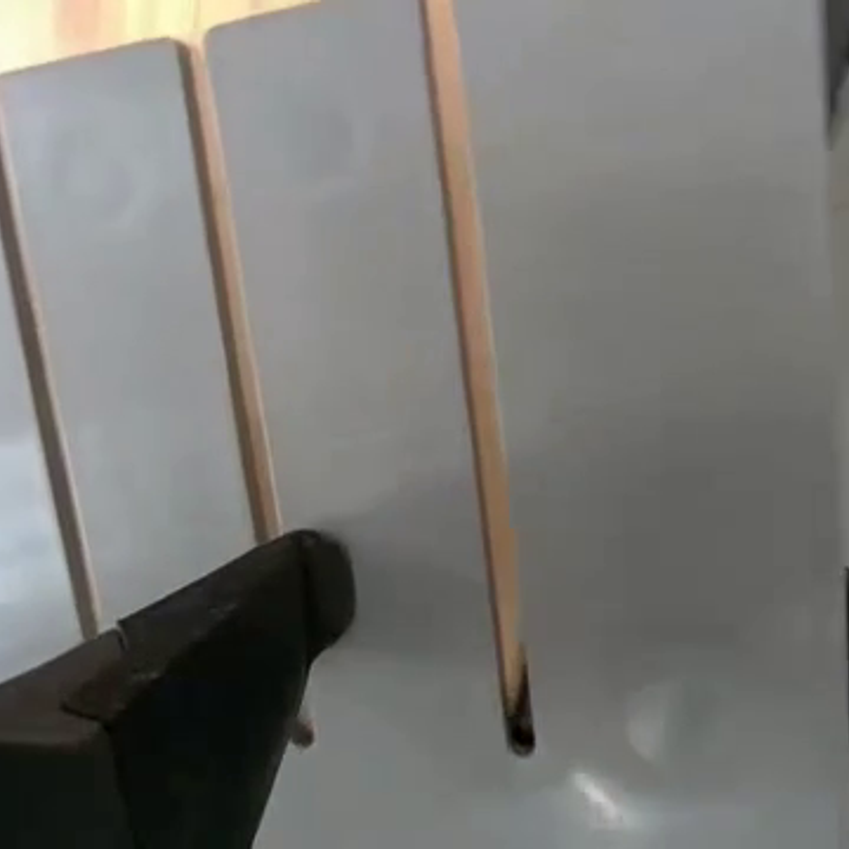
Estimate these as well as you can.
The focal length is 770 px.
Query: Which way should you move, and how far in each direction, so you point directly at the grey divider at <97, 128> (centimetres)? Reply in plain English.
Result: In the wrist camera view, aligning the jaws with the grey divider at <97, 128> takes a move of 6.1 cm left and 5.9 cm up.
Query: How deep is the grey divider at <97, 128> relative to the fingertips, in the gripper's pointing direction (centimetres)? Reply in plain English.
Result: Ignoring sideways offset, the grey divider at <97, 128> is ahead of the fingertips along the gripper's axis by 1.2 cm.
